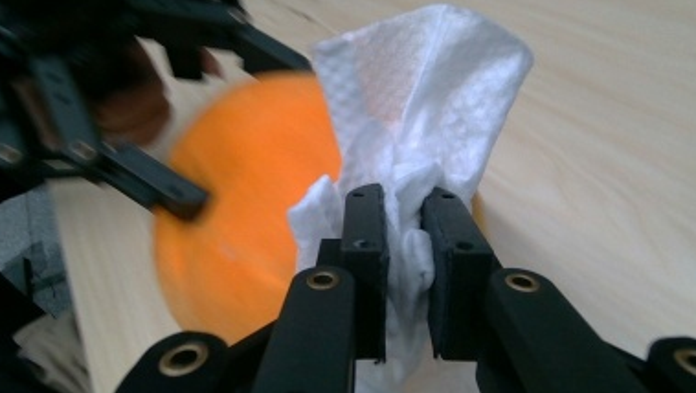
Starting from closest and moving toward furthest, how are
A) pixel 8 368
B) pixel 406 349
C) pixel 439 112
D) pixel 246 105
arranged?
pixel 406 349
pixel 439 112
pixel 246 105
pixel 8 368

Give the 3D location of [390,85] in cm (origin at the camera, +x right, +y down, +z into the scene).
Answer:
(1.2, -3.1, 11.2)

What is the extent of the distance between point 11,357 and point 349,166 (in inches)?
15.27

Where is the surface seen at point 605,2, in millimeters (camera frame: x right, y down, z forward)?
(185, -139, 276)

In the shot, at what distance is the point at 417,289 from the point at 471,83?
0.06 meters

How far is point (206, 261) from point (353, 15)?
1.010ft

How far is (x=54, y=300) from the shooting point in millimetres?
1122

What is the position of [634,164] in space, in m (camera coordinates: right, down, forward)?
(0.144, -0.016, 0.195)

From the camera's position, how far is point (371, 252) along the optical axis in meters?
0.07

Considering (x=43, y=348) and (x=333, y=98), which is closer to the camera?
(x=333, y=98)

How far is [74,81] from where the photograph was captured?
0.15 meters

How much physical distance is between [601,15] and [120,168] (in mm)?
309

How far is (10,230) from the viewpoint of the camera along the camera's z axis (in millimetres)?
1358

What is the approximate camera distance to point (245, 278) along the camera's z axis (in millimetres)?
103

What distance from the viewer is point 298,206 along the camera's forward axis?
0.309ft

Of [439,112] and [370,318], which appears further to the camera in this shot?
[439,112]

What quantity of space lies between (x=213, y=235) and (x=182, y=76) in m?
0.12

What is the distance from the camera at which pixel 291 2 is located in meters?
0.41

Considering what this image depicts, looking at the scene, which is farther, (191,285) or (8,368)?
(8,368)

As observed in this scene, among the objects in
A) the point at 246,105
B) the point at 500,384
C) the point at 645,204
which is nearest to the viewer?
the point at 500,384

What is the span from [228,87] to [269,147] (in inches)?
9.59

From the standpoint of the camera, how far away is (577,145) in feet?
0.69

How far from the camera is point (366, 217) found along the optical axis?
83 millimetres
